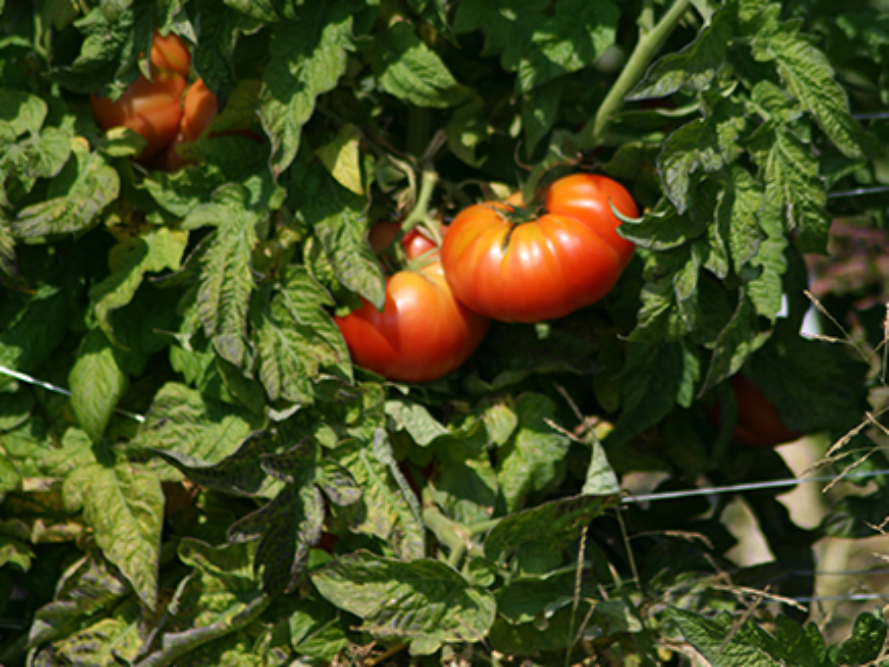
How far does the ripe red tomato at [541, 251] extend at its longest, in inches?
About 4.0 in.
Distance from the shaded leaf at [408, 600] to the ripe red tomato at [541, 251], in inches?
About 7.5 in.
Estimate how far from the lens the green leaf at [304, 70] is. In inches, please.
About 32.9 in.
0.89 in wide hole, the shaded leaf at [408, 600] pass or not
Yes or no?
No.
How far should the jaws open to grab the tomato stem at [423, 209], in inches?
About 0.3 in.
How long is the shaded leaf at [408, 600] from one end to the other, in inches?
About 3.7 in.
